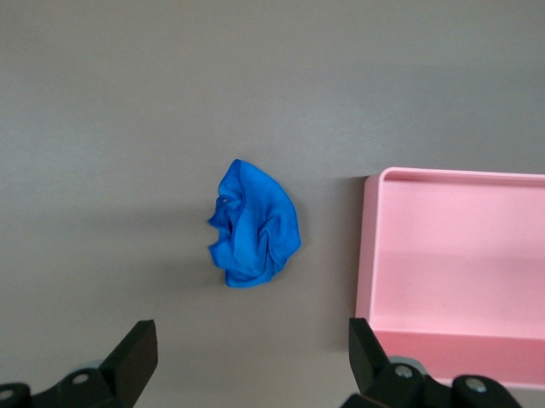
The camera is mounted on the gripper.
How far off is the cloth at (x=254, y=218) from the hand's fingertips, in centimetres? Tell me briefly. From the end effector fingertips to the cloth at (x=254, y=218) it is 27.2 cm.
